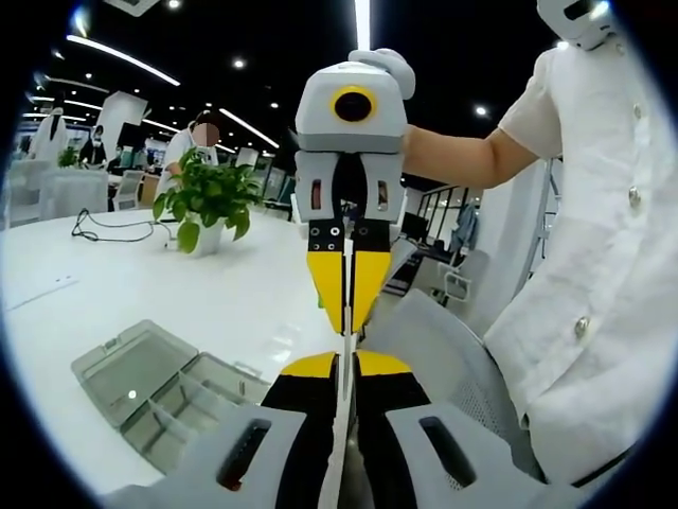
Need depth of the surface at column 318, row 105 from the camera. 114 millimeters
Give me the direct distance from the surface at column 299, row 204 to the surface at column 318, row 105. 65 millimeters
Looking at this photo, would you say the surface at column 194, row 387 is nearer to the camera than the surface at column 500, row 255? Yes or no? yes
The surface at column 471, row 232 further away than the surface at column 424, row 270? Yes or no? no
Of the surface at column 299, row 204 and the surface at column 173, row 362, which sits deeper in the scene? the surface at column 173, row 362
